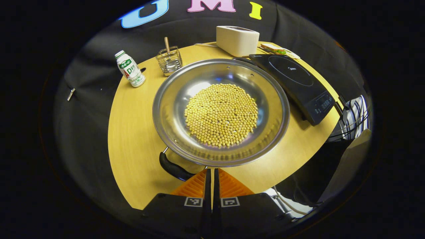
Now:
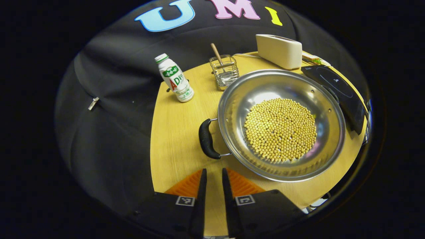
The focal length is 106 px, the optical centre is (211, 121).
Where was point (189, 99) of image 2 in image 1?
[139, 84]
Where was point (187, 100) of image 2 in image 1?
[138, 86]
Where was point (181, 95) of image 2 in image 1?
[133, 81]
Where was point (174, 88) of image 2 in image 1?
[127, 77]
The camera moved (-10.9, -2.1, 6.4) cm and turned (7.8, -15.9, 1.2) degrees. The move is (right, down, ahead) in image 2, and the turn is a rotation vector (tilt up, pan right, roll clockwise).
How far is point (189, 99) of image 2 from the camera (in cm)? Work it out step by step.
In image 1: (139, 84)
Lens distortion: too large to triangulate
Depth by eye ≈ 35.2 cm
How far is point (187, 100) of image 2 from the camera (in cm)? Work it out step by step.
In image 1: (138, 86)
Lens distortion: too large to triangulate
Depth by eye ≈ 35.5 cm
